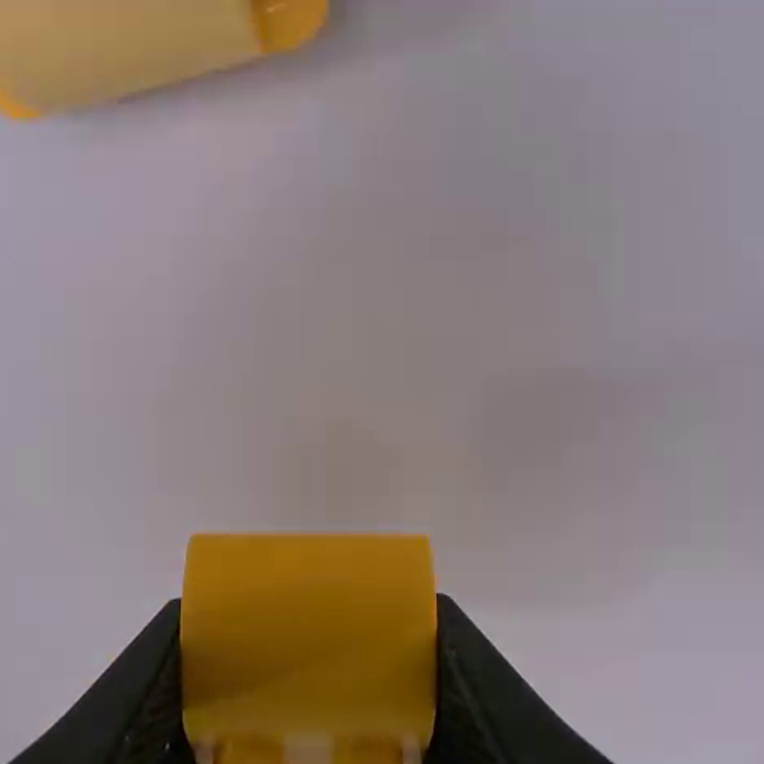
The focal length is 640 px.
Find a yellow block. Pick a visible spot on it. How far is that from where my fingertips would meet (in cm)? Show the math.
Where the fingertips would meet: at (306, 632), depth ≈ 9.5 cm
Yellow block: at (308, 631), depth ≈ 7.9 cm
Ahead = object depth - fingertip depth = 7.9 - 9.5 = -1.6 cm
Right of the fingertips ≈ 0.0 cm
Down from the fingertips ≈ -0.6 cm
Total distance = √(ahead² + right² + down²) = √((-1.6)² + 0.0² + (-0.6)²) = 1.7 cm
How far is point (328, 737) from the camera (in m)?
0.080
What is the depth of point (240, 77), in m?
0.105
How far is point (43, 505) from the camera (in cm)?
15.2
